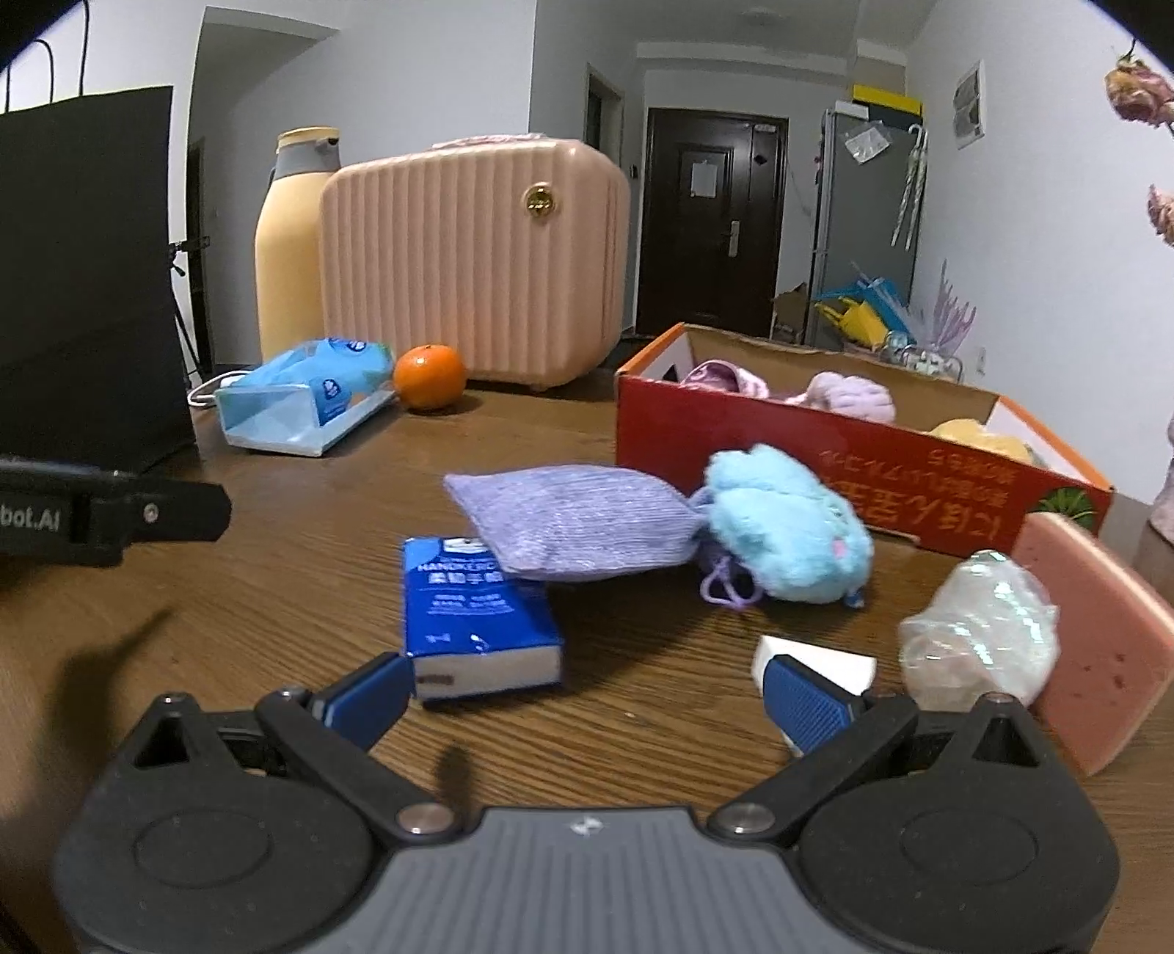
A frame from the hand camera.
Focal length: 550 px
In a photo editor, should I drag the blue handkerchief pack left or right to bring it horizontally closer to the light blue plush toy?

right

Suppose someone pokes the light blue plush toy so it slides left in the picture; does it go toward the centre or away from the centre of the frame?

toward the centre

